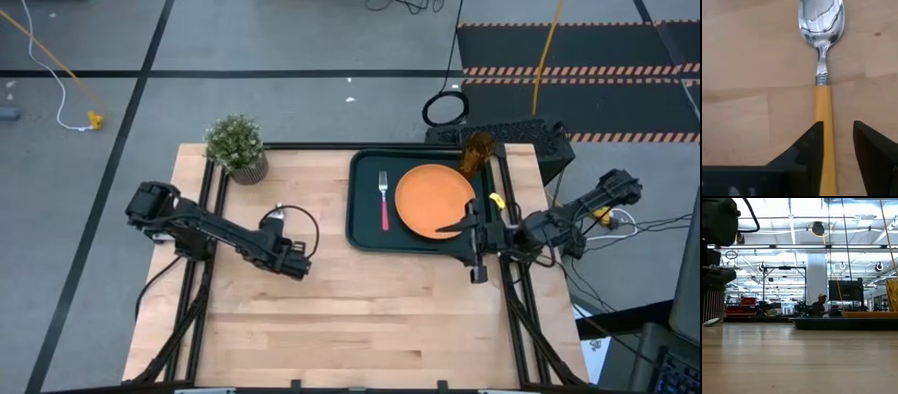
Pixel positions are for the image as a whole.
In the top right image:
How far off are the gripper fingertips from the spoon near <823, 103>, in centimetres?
about 2.5 centimetres
